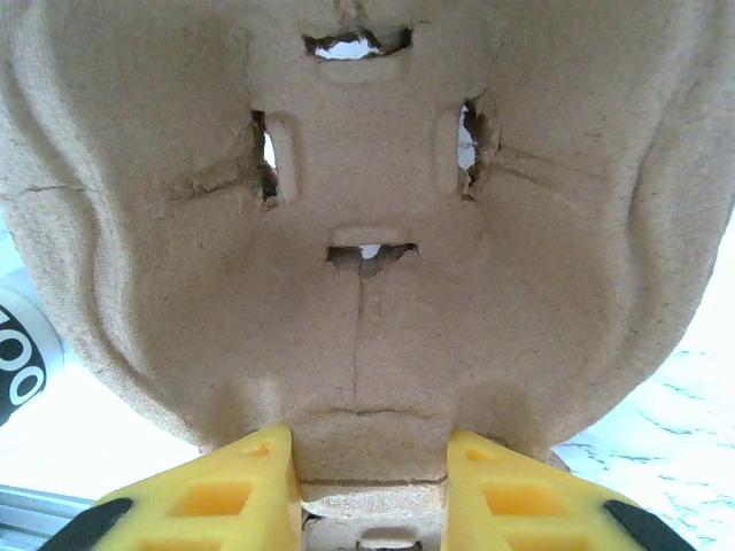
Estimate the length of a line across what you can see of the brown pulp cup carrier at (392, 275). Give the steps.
True span: about 10.8 cm
Edges: (33, 275), (710, 275)
Span in the image = 710 - 33 = 677 px
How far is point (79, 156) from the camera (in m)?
0.067
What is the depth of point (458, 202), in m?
0.103
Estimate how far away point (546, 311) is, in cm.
9.2
